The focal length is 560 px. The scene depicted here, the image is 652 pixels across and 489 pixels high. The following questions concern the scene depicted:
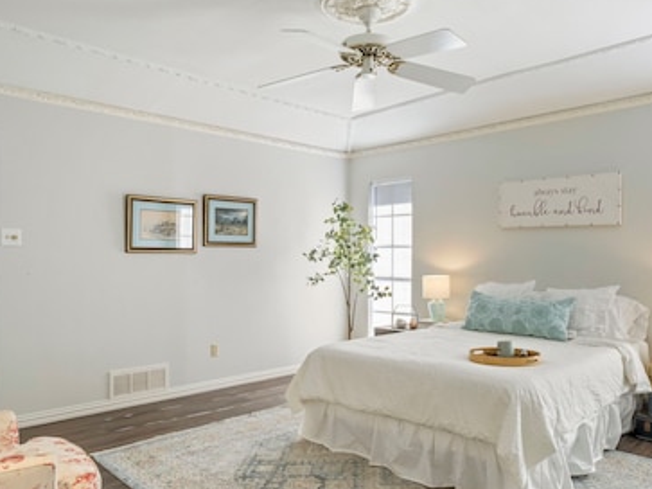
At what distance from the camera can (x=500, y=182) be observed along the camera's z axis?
5.13m

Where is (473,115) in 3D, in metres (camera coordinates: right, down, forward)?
(1.33, -1.16, 5.09)

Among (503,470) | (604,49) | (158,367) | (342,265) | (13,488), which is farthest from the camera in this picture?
(342,265)

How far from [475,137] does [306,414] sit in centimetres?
311

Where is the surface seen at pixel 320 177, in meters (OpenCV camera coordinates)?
(-0.06, -0.74, 6.25)

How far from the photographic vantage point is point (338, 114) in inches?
214

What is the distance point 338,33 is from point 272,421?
2761 mm

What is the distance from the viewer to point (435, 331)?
4388 mm

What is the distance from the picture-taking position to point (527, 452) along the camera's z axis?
8.61 ft

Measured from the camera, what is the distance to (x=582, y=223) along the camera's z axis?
457cm

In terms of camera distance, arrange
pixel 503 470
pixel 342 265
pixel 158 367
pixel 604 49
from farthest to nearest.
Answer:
pixel 342 265, pixel 158 367, pixel 604 49, pixel 503 470

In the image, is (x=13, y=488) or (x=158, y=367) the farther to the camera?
(x=158, y=367)

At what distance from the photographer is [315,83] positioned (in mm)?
4561

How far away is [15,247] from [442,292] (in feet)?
11.6

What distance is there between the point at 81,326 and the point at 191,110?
202cm

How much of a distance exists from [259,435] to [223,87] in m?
2.70

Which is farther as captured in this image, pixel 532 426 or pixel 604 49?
pixel 604 49

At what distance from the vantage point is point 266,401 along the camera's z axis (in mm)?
4759

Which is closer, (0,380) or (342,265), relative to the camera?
(0,380)

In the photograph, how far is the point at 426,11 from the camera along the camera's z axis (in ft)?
10.4

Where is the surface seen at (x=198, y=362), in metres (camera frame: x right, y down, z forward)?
(-1.17, 1.08, 5.11)

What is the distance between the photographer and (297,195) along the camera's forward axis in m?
6.00

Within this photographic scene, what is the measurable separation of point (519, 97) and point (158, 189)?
3.13m
